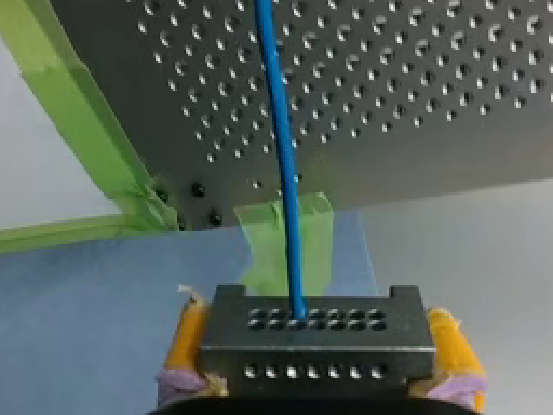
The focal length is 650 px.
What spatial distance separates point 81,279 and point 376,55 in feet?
1.232

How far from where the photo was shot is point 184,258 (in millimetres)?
568

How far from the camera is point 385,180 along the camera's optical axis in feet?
1.451

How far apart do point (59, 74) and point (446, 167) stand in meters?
0.252

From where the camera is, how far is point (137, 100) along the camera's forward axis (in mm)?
418

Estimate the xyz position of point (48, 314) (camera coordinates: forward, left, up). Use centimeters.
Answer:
(64.8, 22.3, -10.5)

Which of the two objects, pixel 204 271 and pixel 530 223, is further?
pixel 530 223

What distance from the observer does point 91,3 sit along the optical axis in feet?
1.229

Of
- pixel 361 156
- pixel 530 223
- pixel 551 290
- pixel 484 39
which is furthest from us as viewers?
pixel 551 290

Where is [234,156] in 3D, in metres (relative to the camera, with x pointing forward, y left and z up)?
(0.443, 0.028, 0.034)

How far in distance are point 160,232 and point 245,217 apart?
0.233ft

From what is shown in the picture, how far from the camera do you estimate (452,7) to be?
1.155ft

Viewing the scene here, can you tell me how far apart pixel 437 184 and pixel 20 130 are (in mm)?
284

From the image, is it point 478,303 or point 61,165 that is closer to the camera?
point 61,165

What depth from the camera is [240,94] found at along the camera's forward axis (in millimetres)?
404

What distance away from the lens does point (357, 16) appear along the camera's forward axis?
361 millimetres

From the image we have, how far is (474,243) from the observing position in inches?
30.30
